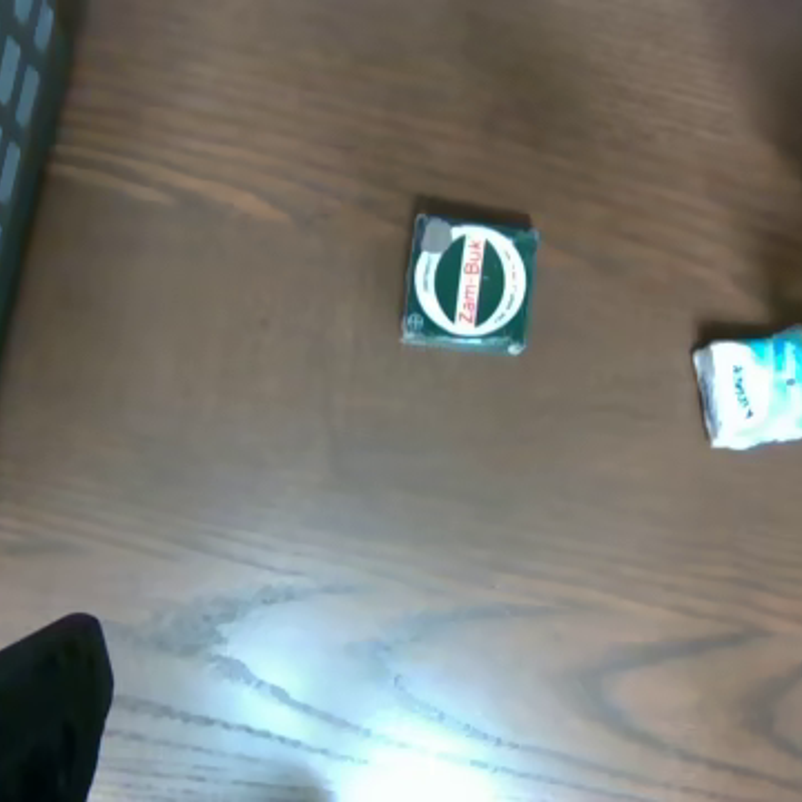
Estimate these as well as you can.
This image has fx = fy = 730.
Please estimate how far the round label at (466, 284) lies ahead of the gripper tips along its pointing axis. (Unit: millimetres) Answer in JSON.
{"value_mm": 281}
